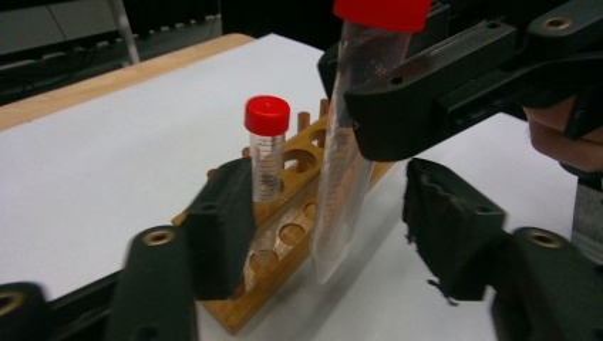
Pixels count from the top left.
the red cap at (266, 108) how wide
19 mm

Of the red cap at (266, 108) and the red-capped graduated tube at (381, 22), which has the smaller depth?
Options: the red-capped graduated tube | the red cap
the red-capped graduated tube

